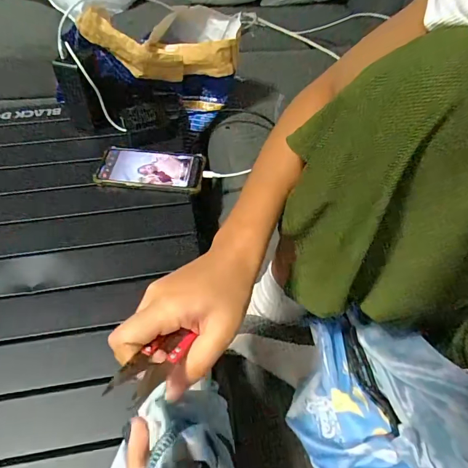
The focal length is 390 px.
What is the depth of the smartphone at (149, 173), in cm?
61.8
